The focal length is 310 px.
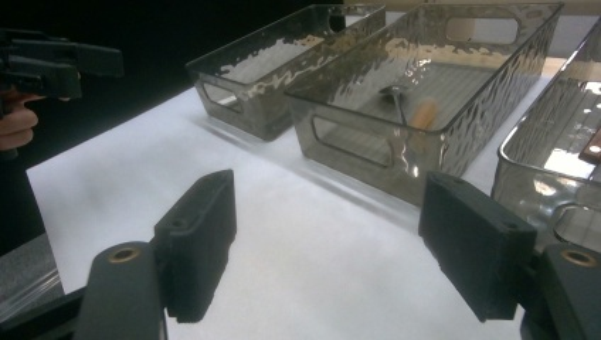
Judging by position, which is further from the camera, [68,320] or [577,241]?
[577,241]

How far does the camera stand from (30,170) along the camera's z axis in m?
0.443

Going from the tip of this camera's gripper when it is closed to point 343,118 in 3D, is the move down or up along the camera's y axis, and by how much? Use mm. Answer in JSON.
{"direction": "up", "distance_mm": 48}

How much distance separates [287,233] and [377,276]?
3.24 inches

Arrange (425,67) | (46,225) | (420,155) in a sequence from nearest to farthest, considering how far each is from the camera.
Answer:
(420,155) < (46,225) < (425,67)

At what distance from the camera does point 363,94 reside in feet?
1.244

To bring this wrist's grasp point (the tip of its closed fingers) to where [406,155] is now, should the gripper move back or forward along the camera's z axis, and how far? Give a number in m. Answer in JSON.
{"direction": "forward", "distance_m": 0.108}

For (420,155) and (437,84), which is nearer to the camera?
(420,155)

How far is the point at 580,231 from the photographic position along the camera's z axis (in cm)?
16.0

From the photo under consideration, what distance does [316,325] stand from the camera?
0.196m

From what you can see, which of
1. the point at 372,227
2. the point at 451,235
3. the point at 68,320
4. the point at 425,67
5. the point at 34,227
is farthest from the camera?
the point at 34,227

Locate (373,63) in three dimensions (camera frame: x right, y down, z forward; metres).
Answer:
(0.089, -0.130, 0.373)

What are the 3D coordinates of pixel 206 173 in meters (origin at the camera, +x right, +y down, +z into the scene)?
(-0.106, 0.004, 0.350)

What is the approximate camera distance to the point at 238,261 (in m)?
0.247

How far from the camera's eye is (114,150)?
1.436 ft

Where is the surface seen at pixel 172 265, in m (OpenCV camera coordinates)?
(-0.028, 0.021, 0.066)

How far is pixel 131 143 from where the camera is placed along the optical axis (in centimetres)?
44.2

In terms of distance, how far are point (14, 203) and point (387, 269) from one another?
1.419 m

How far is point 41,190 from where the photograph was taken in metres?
0.396

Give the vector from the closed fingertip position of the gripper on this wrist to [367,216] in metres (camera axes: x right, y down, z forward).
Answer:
(0.047, 0.031, 0.142)

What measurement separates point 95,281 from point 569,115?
385 millimetres

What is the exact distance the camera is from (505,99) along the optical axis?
277 millimetres

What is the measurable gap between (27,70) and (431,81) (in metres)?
0.405

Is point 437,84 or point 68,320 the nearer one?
point 68,320

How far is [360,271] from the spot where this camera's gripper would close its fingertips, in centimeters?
12.9

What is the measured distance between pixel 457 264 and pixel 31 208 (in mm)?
1504

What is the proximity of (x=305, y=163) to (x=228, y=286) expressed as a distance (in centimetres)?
14.6
